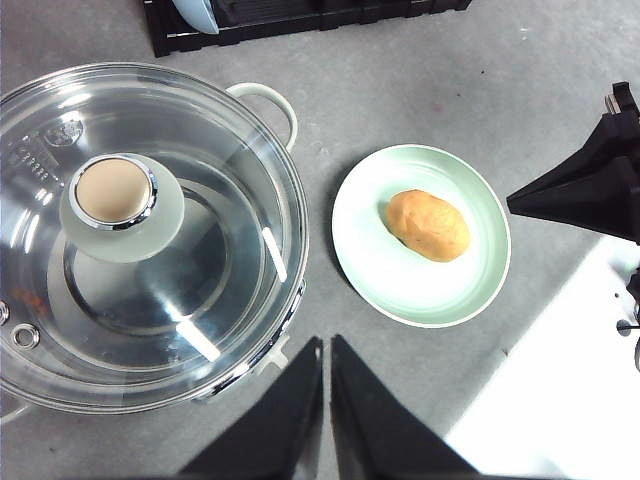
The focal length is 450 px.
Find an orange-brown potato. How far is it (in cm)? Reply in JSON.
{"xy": [430, 225], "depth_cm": 46.0}
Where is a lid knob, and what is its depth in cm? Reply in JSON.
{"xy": [114, 190], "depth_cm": 25.6}
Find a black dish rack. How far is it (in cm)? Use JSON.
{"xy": [243, 19], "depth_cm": 51.3}
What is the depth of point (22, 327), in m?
0.311
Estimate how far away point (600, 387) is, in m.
0.505
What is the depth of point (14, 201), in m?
0.334
